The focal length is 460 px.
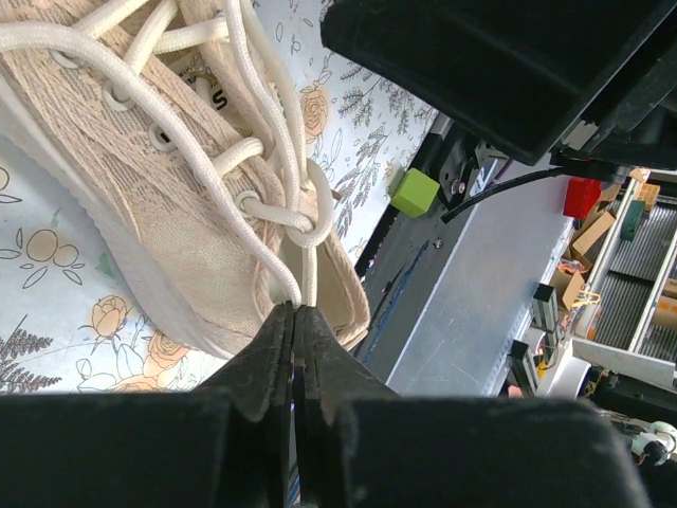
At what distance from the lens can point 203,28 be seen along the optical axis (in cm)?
13.1

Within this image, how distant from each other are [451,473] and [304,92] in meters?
0.247

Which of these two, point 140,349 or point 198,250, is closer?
point 198,250

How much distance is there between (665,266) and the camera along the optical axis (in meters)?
3.600

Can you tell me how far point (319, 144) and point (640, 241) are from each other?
4.242 metres

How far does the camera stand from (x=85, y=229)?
17.7cm

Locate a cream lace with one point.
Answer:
(238, 224)

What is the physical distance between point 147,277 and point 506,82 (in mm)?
143

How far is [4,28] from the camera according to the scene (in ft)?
0.338

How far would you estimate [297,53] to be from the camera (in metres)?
0.242

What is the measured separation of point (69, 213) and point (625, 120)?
19.8 cm

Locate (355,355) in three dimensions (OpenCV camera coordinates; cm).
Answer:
(1.4, 8.4, 38.1)

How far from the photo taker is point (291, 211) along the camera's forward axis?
0.486 ft

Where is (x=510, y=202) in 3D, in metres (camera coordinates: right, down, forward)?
(0.208, -0.062, 0.568)

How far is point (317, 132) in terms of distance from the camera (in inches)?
10.64

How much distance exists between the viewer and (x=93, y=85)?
117 millimetres

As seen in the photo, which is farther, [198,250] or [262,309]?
[262,309]

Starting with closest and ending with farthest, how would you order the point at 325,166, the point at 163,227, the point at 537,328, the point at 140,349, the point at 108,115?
1. the point at 108,115
2. the point at 163,227
3. the point at 140,349
4. the point at 325,166
5. the point at 537,328
